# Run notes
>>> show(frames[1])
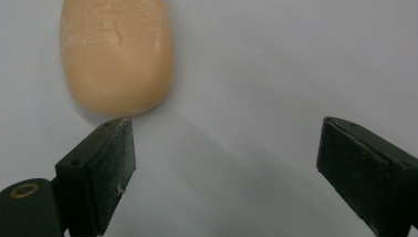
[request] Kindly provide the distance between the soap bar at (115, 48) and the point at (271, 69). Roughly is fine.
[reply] about 0.09 metres
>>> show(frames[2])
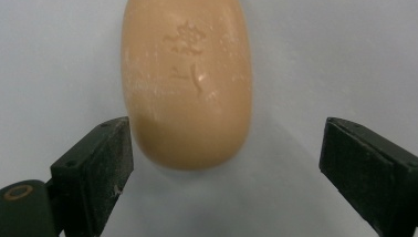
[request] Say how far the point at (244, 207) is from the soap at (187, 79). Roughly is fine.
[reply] about 0.07 metres
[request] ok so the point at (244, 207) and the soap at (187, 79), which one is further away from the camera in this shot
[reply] the point at (244, 207)
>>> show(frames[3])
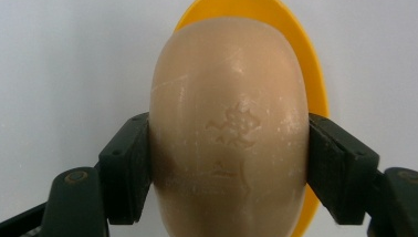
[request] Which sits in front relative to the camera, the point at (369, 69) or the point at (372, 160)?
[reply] the point at (372, 160)
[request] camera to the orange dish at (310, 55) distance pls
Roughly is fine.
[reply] about 0.16 metres
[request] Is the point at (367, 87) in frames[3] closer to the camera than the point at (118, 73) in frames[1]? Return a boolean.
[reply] false
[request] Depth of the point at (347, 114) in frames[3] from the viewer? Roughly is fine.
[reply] about 0.16 metres
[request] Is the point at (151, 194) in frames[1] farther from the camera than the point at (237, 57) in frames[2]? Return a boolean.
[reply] true
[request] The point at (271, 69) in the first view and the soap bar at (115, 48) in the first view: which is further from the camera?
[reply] the point at (271, 69) in the first view
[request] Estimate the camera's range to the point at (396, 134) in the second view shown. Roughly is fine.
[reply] about 0.12 metres
